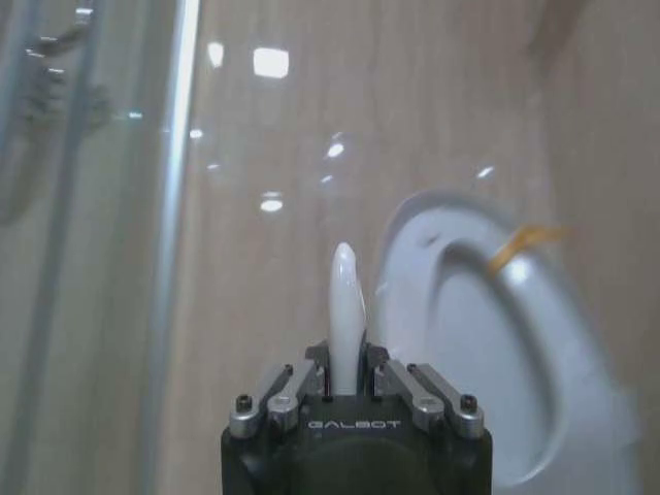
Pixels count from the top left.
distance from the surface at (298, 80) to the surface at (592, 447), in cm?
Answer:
90.8 centimetres
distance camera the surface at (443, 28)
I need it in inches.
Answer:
43.2 inches
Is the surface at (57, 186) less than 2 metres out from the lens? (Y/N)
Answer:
Y
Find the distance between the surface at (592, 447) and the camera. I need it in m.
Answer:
0.501 metres
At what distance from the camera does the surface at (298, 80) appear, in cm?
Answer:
97.2 centimetres
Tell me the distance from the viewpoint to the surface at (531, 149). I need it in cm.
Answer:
104.8 centimetres
